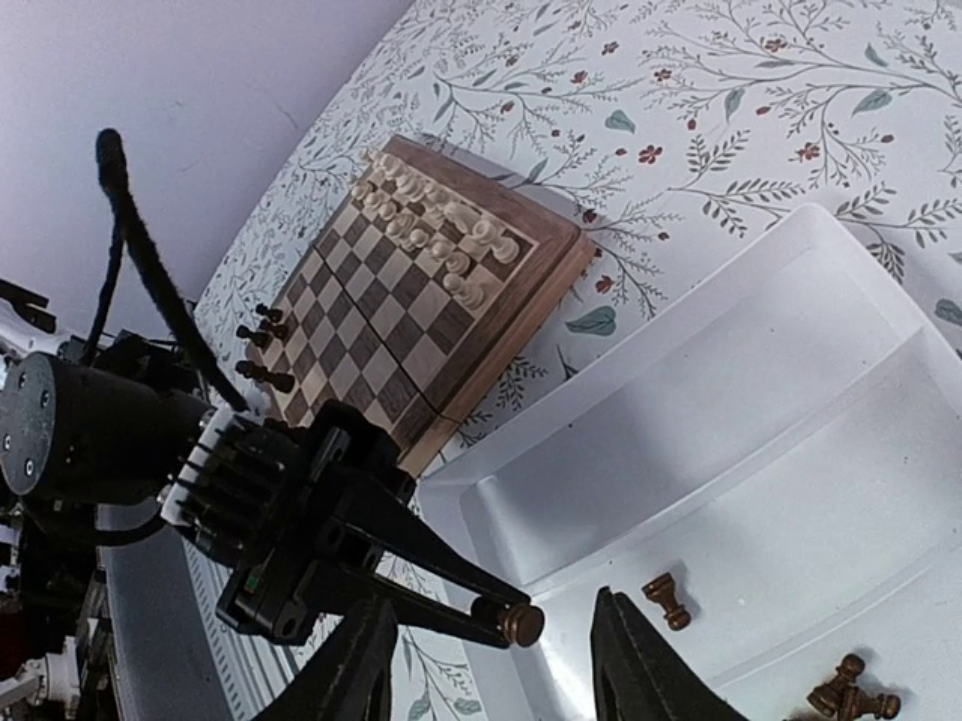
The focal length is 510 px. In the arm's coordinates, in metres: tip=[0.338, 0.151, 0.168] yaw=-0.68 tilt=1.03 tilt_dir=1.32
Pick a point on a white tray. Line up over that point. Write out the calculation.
White tray: at (759, 449)
Spot straight below the gripper: (688, 586)
Offset right in the picture ≈ 0.044 m
Offset up in the picture ≈ 0.056 m
Picture right, in the arm's axes = (cos(yaw), sin(yaw)) = (cos(-0.68), sin(-0.68)) = (0.778, -0.629)
Picture up, in the arm's axes = (-sin(yaw), cos(yaw)) = (0.629, 0.778)
Move = offset right · picture right + offset up · picture up = 0.044 · (0.778, -0.629) + 0.056 · (0.629, 0.778) = (0.069, 0.016) m
New position = tip + move = (0.338, 0.151) + (0.069, 0.016) = (0.407, 0.167) m
Length of the move = √(0.069² + 0.016²) = 0.071 m
Lined up before the move (within 0.02 m)? 0.071 ≥ 0.02, so no
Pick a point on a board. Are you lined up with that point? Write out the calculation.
Board: at (382, 341)
Spot straight below the gripper: (688, 586)
Offset right in the picture ≈ -0.189 m
Offset up in the picture ≈ 0.181 m
Picture right, in the arm's axes = (cos(yaw), sin(yaw)) = (cos(-0.68), sin(-0.68)) = (0.778, -0.629)
Picture up, in the arm's axes = (-sin(yaw), cos(yaw)) = (0.629, 0.778)
Move = offset right · picture right + offset up · picture up = -0.189 · (0.778, -0.629) + 0.181 · (0.629, 0.778) = (-0.033, 0.260) m
New position = tip + move = (0.338, 0.151) + (-0.033, 0.260) = (0.305, 0.411) m
Length of the move = √((-0.033)² + 0.260²) = 0.262 m
Lined up (within 0.02 m)? 0.262 ≥ 0.02, so no
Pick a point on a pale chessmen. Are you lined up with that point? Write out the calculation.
Pale chessmen: at (469, 293)
Spot straight below the gripper: (688, 586)
Offset right in the picture ≈ -0.101 m
Offset up in the picture ≈ 0.182 m
Picture right, in the arm's axes = (cos(yaw), sin(yaw)) = (cos(-0.68), sin(-0.68)) = (0.778, -0.629)
Picture up, in the arm's axes = (-sin(yaw), cos(yaw)) = (0.629, 0.778)
Move = offset right · picture right + offset up · picture up = -0.101 · (0.778, -0.629) + 0.182 · (0.629, 0.778) = (0.036, 0.205) m
New position = tip + move = (0.338, 0.151) + (0.036, 0.205) = (0.374, 0.356) m
Length of the move = √(0.036² + 0.205²) = 0.208 m
Lined up (within 0.02 m)? 0.208 ≥ 0.02, so no
